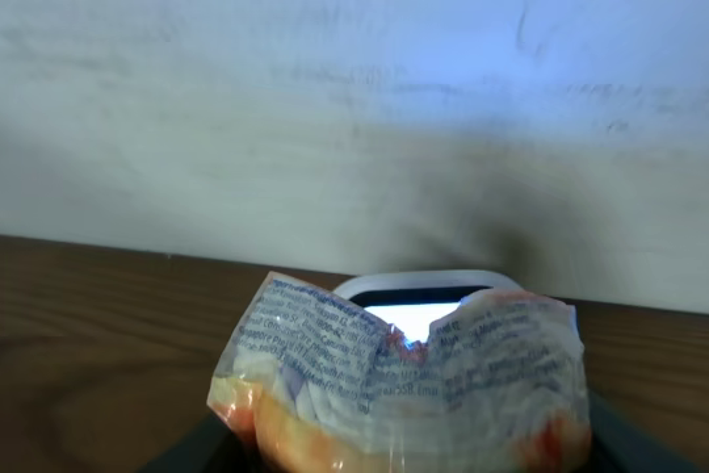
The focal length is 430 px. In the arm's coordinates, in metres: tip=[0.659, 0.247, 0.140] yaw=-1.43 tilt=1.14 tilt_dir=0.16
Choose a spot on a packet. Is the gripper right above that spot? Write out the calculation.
Packet: at (348, 400)
Where the gripper would land: (394, 391)
Gap right in the picture ~ -0.005 m
Gap up in the picture ~ -0.012 m
Picture right, in the arm's axes = (cos(yaw), sin(yaw)) = (cos(-1.43), sin(-1.43)) = (0.140, -0.990)
Picture up, in the arm's axes = (-sin(yaw), cos(yaw)) = (0.990, 0.140)
Move = gap right * picture right + gap up * picture up = -0.005 * (0.140, -0.990) + (-0.012) * (0.990, 0.140) = (-0.013, 0.003) m
Target = tip + move = (0.659, 0.247) + (-0.013, 0.003) = (0.646, 0.250) m
Distance to move = sqrt((-0.013)**2 + 0.003**2) = 0.013 m
Lined up (within 0.02 m)? 0.013 < 0.02, so yes
